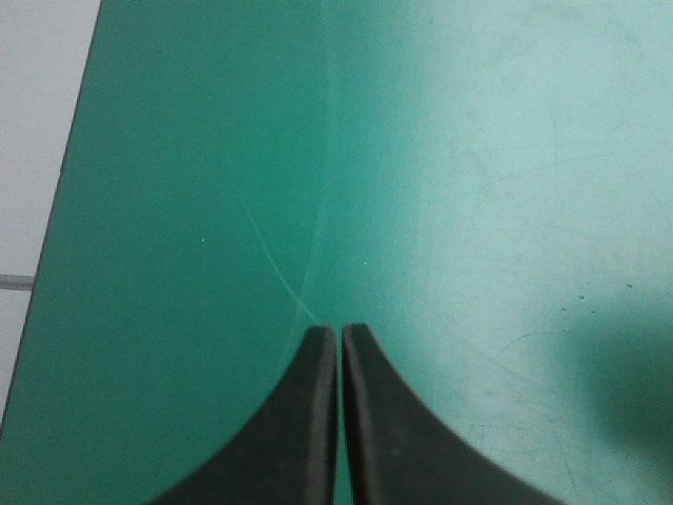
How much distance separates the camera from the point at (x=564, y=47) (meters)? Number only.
0.368
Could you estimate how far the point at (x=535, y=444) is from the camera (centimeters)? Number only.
30.9
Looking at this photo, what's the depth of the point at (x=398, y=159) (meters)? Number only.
0.364
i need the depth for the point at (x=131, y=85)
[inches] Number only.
15.9
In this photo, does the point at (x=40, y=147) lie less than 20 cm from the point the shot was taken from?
No.
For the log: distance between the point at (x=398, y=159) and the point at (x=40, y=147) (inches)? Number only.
10.7
